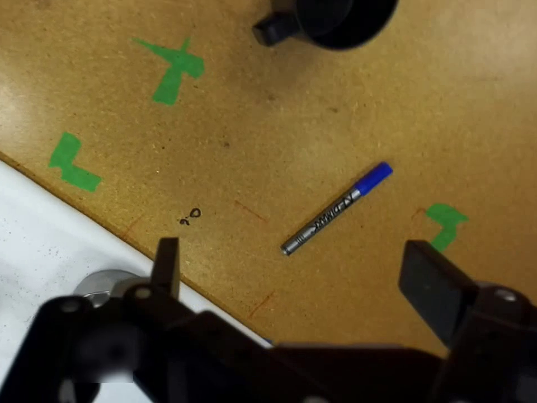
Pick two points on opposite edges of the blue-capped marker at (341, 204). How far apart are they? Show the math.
True size ≈ 16.1 cm
Edges: (283, 253), (389, 165)
Apparent size = √((389 - 283)² + (253 - 165)²) = 138 px
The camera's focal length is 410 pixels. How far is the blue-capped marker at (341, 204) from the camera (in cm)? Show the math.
Depth = focal length × true size / apparent size = 410 × 16.1 / 138 = 47.8 cm
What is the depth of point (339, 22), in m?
0.378
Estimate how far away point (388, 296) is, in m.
0.568
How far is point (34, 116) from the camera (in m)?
0.433
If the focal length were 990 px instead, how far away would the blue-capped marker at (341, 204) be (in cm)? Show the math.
Depth = focal length × true size / apparent size = 990 × 16.1 / 138 = 115.5 cm
